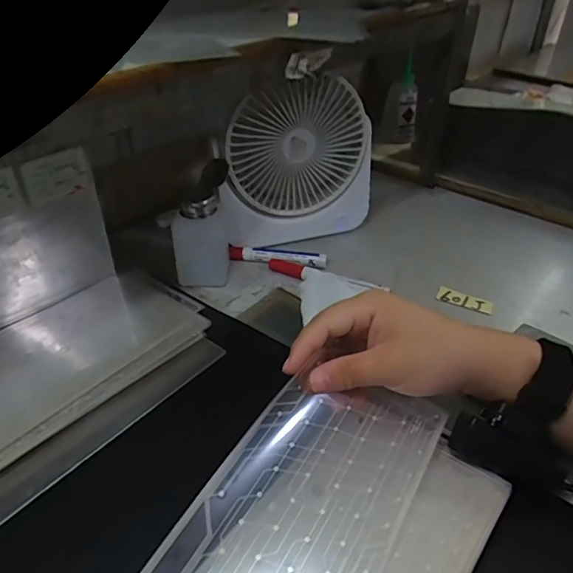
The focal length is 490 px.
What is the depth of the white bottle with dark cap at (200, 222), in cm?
51.8
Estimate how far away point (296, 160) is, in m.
0.532
